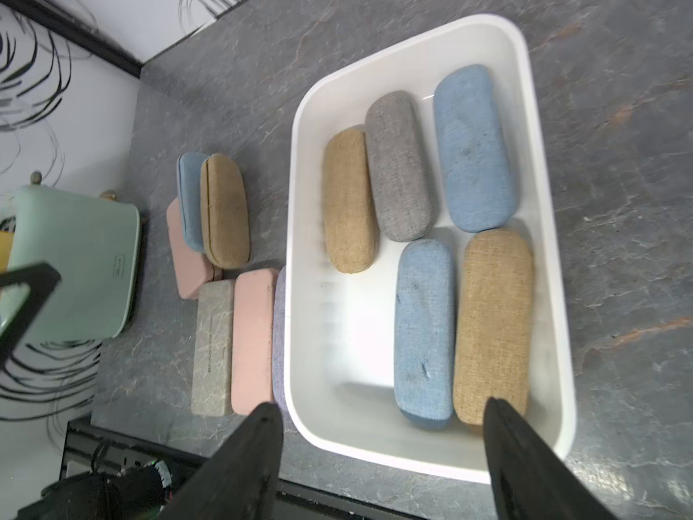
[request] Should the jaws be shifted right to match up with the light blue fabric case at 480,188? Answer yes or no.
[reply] yes
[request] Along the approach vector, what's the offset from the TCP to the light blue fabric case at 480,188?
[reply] The fingertips would come level with the light blue fabric case at 480,188 after a forward move of 217 mm.
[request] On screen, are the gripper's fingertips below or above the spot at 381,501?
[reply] The gripper's fingertips appear above the spot at 381,501 in the photo.
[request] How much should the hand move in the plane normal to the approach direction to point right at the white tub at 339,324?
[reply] The sideways and vertical offset from the gripper's axis to the white tub at 339,324 is 52 mm left and 161 mm down.
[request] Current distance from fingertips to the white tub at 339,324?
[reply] The distance from the fingertips to the white tub at 339,324 is 280 mm.
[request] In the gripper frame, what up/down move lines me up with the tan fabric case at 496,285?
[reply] In the gripper frame, the vertical correction needed to align with the tan fabric case at 496,285 is 69 mm down.
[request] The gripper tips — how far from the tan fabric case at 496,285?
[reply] The tan fabric case at 496,285 is located 202 mm from the end effector's fingertips.
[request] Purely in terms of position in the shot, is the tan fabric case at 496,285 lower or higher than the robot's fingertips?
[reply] The tan fabric case at 496,285 is higher in the shot.
